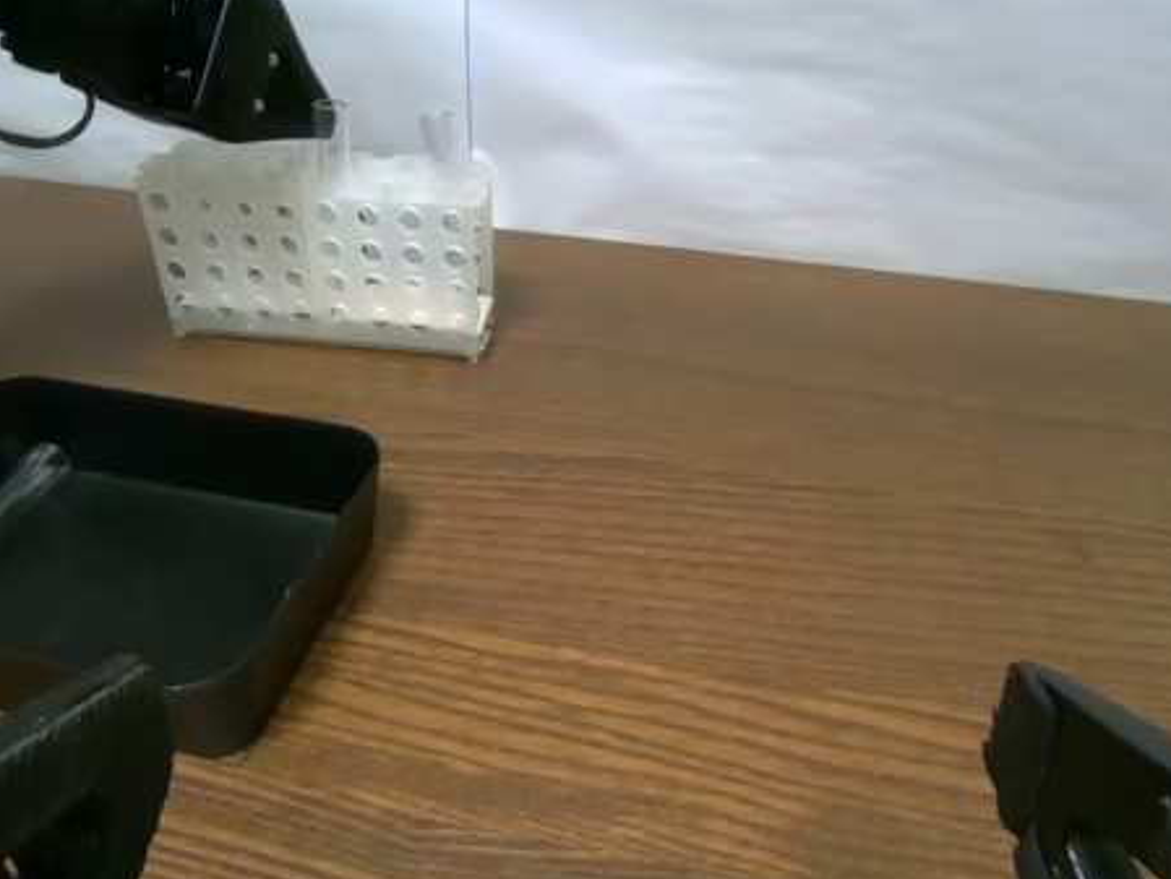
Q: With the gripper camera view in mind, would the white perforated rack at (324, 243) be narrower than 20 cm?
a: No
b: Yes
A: b: Yes
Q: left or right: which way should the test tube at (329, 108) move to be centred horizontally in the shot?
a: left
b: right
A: b: right
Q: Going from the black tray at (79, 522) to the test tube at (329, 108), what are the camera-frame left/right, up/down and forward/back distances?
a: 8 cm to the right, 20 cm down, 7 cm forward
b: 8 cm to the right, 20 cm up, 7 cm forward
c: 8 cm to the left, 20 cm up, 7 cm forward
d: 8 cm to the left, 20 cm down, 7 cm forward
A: b: 8 cm to the right, 20 cm up, 7 cm forward
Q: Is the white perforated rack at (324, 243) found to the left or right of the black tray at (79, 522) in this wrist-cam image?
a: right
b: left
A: a: right
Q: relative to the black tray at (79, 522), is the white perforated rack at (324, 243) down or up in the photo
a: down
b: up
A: b: up
